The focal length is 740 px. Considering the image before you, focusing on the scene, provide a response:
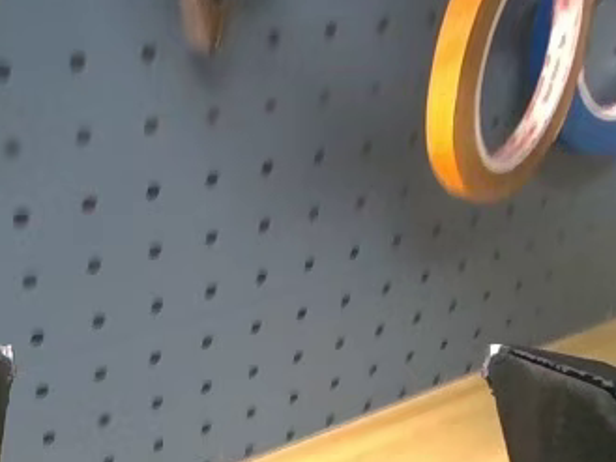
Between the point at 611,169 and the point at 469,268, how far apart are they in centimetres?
10.6

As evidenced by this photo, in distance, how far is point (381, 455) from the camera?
379mm

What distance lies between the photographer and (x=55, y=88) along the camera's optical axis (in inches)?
9.46

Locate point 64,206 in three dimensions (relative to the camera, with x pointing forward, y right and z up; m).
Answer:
(0.259, -0.087, 0.009)

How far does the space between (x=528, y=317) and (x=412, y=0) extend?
0.229 m

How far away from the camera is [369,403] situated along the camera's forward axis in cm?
41.1

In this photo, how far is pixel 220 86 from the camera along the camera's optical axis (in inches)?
10.98

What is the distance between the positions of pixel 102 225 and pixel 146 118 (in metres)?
0.043

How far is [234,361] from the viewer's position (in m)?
0.344

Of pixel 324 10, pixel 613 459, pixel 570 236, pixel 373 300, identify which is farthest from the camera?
pixel 570 236

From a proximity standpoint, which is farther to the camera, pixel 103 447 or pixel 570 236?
pixel 570 236

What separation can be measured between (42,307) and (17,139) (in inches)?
2.65

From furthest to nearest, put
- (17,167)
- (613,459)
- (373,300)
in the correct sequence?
(373,300), (17,167), (613,459)

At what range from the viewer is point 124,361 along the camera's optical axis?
30.7 cm

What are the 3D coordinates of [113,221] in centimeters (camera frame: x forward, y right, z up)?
(27.4, -7.3, 0.4)

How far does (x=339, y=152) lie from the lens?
32.9cm

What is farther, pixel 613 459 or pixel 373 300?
pixel 373 300

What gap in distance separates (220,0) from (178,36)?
0.061 feet

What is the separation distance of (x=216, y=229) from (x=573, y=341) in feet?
0.954

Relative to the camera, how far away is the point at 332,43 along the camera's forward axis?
304 mm

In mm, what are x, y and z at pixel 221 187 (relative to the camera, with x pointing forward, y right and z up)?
(299, -35, 17)

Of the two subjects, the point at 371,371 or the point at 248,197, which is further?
the point at 371,371

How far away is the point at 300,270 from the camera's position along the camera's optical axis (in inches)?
13.58
